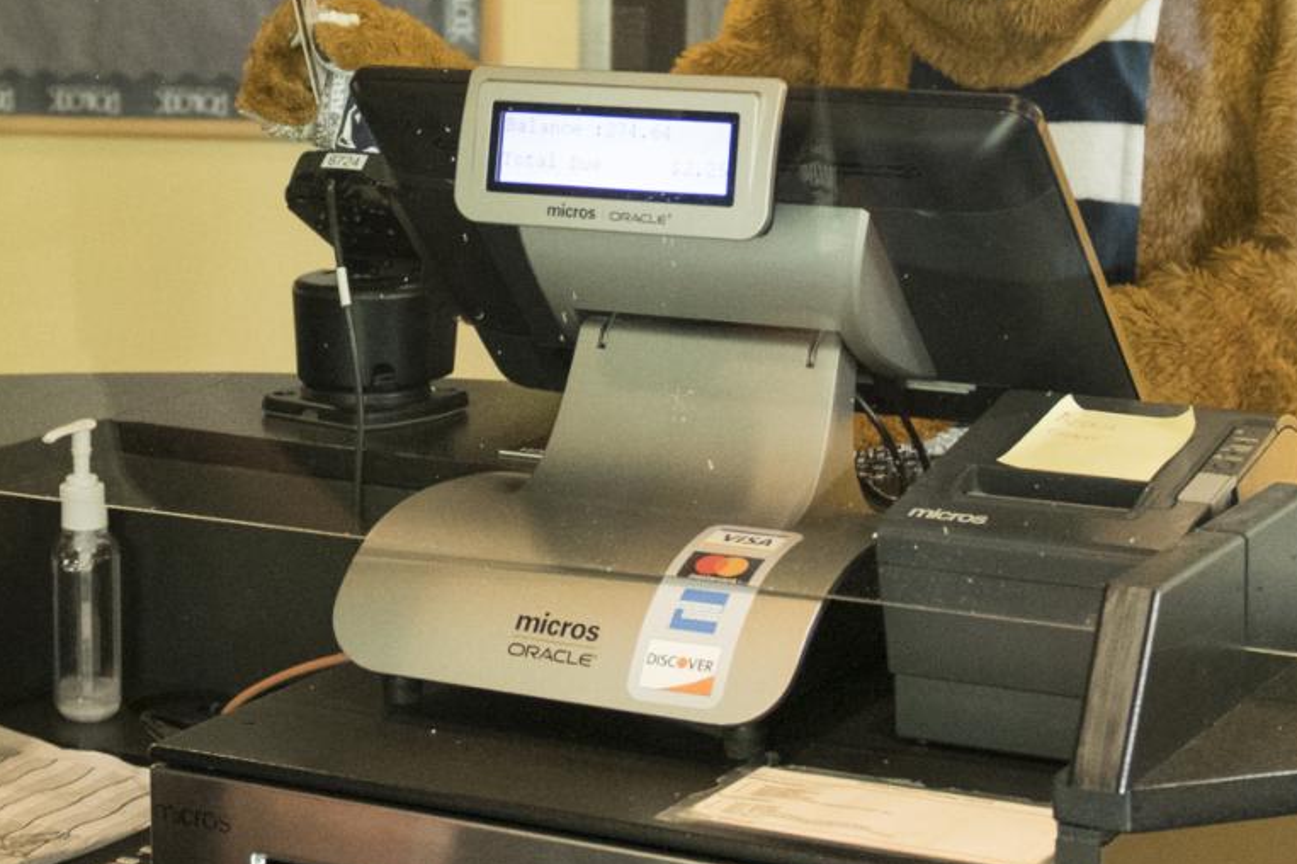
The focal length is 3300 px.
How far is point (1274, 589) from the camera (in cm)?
141.9
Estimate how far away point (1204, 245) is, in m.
1.623
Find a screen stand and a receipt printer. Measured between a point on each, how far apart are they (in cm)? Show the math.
Screen stand: pixel (634, 536), depth ~ 153.9 cm
Receipt printer: pixel (1061, 555), depth ~ 140.8 cm
Difference in the image plane ~ 19.0 cm
Depth difference = 153.9 - 140.8 = 13.1 cm
Total distance = sqrt(difference in the image plane**2 + depth difference**2) = sqrt(19.0**2 + 13.1**2) = 23.1 cm
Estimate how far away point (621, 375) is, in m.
1.596
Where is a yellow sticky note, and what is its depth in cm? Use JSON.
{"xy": [1100, 443], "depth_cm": 148.0}
